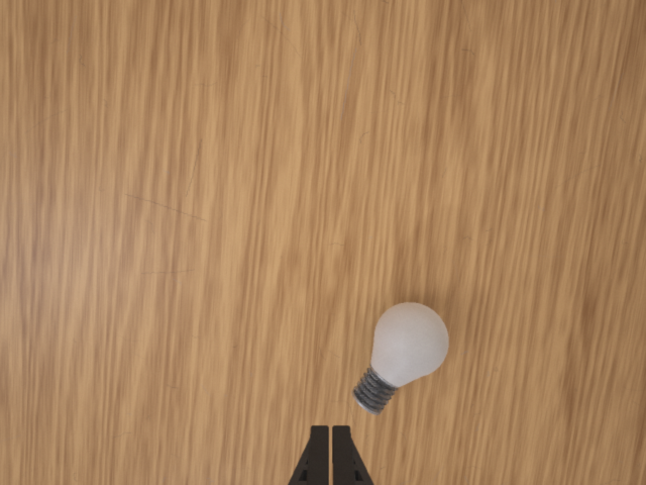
**am i right that pixel column 402, row 449 is further from camera than the bulb at column 401, row 353
Options: No | Yes**
Yes

**Would pixel column 125, row 247 be more than 9.9 cm from the camera in this shot?
Options: Yes | No**
Yes

**So how far away from us is pixel column 444, row 150 in this picture?
Options: 8.5 cm | 18.4 cm | 3.9 cm**
18.4 cm

**What's the range from the camera to pixel column 130, row 88?
Options: 18.1 cm | 30.1 cm**
18.1 cm

**Where along the depth axis is pixel column 626, row 378, counting from the camera?
Options: 19.5 cm | 8.5 cm | 12.9 cm | 29.6 cm**
19.5 cm

**i need the depth for pixel column 578, row 330
Options: 91.3 cm | 41.9 cm | 19.3 cm**
19.3 cm

